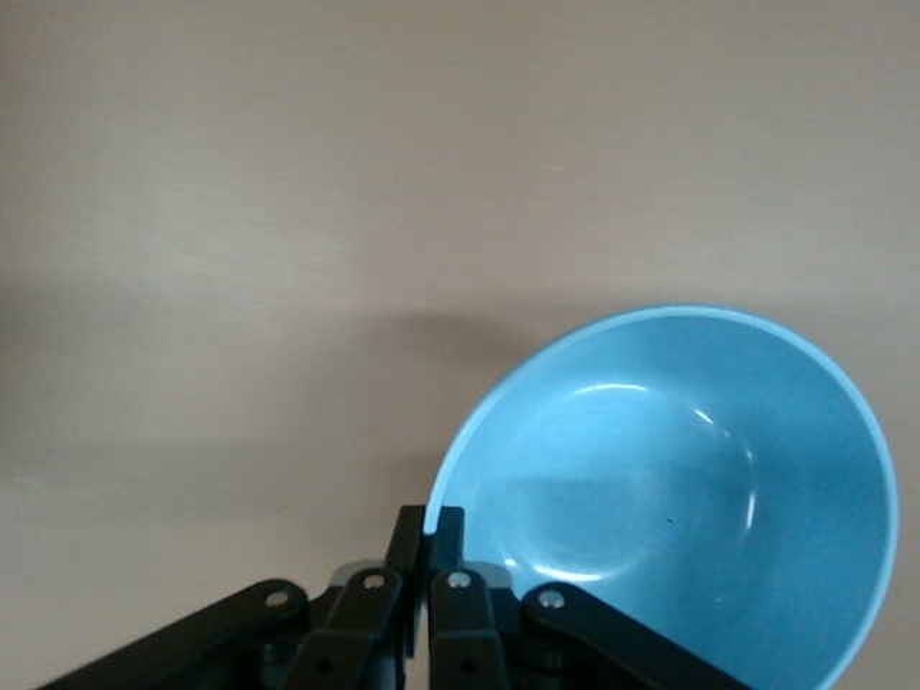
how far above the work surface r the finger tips 3.7 in
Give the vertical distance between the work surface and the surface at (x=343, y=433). 0.0 in
